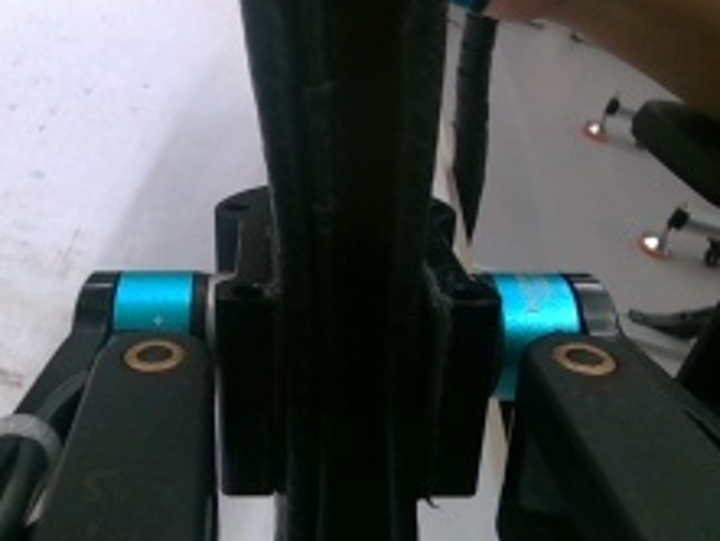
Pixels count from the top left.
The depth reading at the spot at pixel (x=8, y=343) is 22.3 cm.
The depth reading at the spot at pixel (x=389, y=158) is 7.4 cm.
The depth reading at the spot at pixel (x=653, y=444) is 6.6 cm.
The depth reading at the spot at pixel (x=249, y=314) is 8.3 cm.
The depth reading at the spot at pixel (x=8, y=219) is 26.6 cm.
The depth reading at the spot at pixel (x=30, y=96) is 33.5 cm.
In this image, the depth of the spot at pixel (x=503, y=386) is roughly 8.9 cm.
